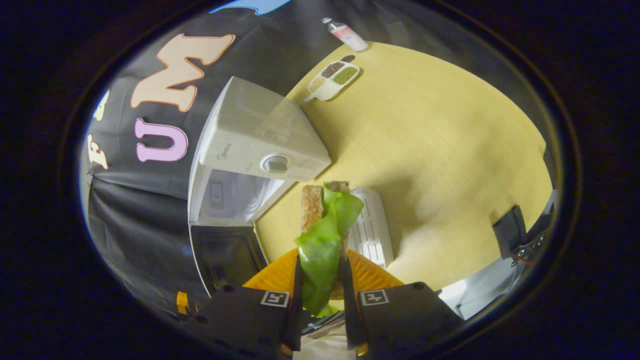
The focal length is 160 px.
(1) Check which of the microwave at (260,135) and the food at (325,235) is farther from the camera. Reply in plain English.
Solution: The microwave, it's more distant.
(2) How do pixel (234,90) and pixel (283,294) compare, which is closer to the camera? Reply in plain English.
Solution: Pixel (283,294).
(3) What's the camera depth reading for the white slatted tray at (372,227)? A rough figure will do. Reply in plain English.
Solution: Around 19 centimeters.
(4) Range to pixel (314,88)? A rough figure will do. Reply in plain English.
Solution: I'd estimate 40 centimeters.
(5) which of pixel (196,252) and pixel (243,73) does the camera see from farther away
Reply in plain English.
Solution: It's pixel (243,73).
(6) Say the depth of pixel (250,271). A rough figure will do. Reply in plain English.
Solution: Close to 38 centimeters.
(7) How far is pixel (253,73) from where the picture was taken? A rough figure will do. Reply in plain English.
Solution: It's about 37 centimeters away.
(8) What's the spatial distance between the food at (325,235) and the white slatted tray at (372,227)? A rough figure will do. Reply in plain English.
Solution: About 12 centimeters, straight-line.
